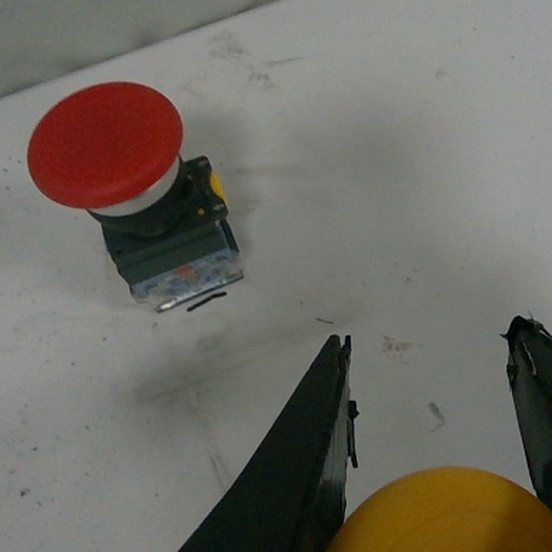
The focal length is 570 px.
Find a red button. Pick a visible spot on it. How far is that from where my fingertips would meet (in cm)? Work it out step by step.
Where the fingertips would meet: pixel (403, 344), depth ≈ 10.0 cm
Red button: pixel (109, 139), depth ≈ 14.0 cm
Forward = object depth - fingertip depth = 14.0 - 10.0 = 4.0 cm
Right of the fingertips ≈ -7.0 cm
Down from the fingertips ≈ -4.2 cm
Straight-line distance = √(forward² + right² + down²) = √(4.0² + (-7.0)² + (-4.2)²) = 9.1 cm
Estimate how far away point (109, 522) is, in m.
0.163
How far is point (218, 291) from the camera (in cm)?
19.8
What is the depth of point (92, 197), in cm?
13.5
